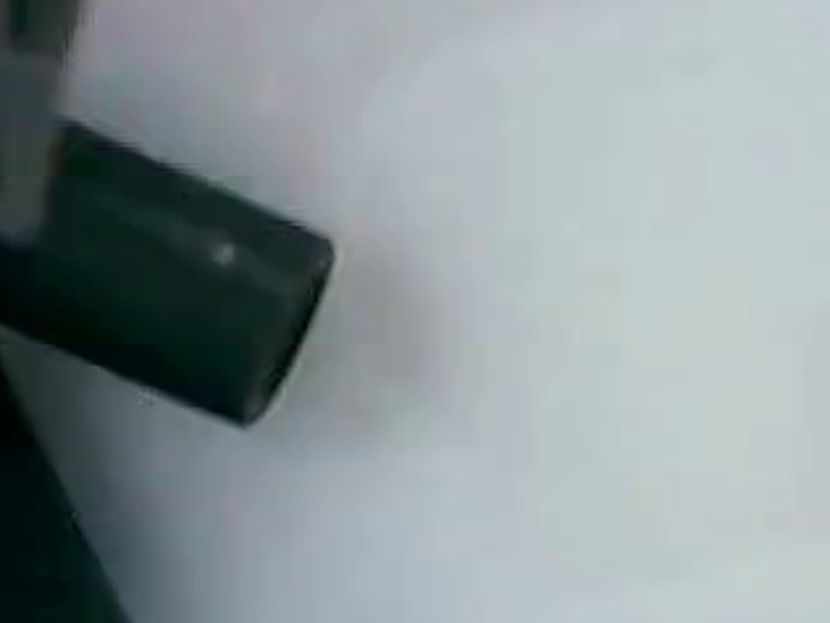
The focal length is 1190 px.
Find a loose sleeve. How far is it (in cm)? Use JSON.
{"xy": [95, 272], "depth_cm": 17.0}
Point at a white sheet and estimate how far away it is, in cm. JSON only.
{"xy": [791, 590], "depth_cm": 20.9}
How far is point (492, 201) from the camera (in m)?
0.215
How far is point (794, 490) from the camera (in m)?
0.210
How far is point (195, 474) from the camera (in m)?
0.213
